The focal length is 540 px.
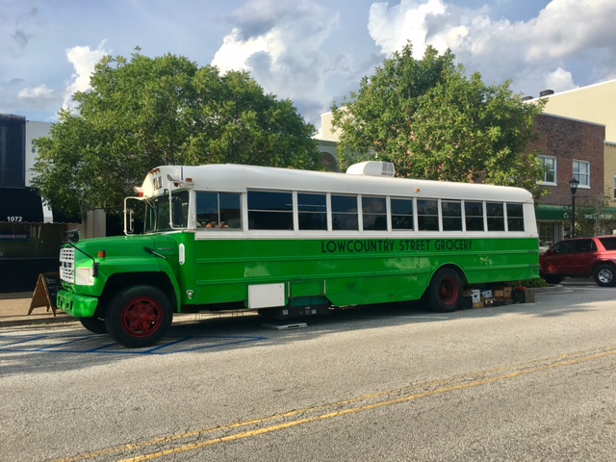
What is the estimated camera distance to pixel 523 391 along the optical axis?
562 centimetres

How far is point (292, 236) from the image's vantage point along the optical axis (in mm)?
9594

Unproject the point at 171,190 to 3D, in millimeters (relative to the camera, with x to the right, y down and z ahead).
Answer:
(-2236, -672, 8922)

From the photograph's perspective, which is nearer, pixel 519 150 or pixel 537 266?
pixel 537 266

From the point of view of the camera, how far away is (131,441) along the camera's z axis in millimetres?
4352

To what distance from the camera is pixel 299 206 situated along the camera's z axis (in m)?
9.74

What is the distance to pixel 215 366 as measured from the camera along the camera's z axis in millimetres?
6938

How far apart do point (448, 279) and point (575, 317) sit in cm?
260

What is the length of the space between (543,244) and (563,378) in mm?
21966

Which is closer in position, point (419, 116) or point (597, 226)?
point (419, 116)

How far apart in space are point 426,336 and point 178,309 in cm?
403

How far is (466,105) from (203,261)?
10797mm

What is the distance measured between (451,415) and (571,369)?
247 centimetres

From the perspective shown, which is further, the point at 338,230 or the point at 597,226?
the point at 597,226

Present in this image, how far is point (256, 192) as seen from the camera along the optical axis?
9273 millimetres

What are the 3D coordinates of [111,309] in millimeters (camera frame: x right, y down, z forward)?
(-2892, 1153, 7984)

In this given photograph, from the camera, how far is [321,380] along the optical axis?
611 centimetres

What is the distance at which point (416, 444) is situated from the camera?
425cm

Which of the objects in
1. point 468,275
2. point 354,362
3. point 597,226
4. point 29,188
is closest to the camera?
point 354,362

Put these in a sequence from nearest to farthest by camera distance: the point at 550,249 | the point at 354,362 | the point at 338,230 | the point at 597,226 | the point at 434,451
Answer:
the point at 434,451 < the point at 354,362 < the point at 338,230 < the point at 550,249 < the point at 597,226

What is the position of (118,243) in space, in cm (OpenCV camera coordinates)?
(-287, 18, 823)

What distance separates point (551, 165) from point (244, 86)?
20.2 m

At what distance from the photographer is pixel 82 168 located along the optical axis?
12961 millimetres
